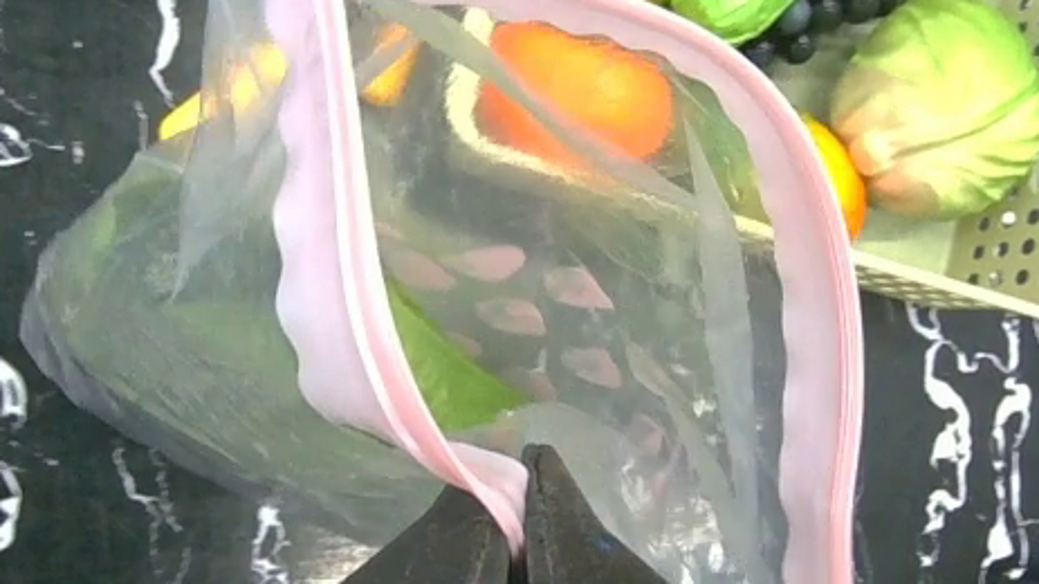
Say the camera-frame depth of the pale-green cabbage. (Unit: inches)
Roughly 16.2 inches from the viewpoint.

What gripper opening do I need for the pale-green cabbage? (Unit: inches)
roughly 3.4 inches

